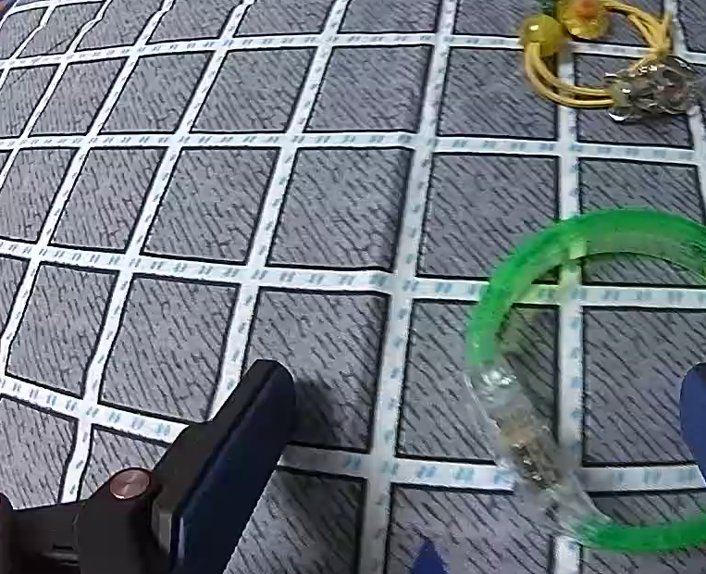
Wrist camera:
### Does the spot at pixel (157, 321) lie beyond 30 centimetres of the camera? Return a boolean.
False

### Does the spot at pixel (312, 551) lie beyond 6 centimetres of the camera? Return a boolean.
True

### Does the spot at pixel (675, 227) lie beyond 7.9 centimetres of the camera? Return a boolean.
True

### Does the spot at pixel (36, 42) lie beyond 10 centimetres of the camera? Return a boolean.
True

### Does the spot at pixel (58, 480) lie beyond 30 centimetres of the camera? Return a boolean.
False

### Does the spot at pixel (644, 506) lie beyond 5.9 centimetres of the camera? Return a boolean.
True

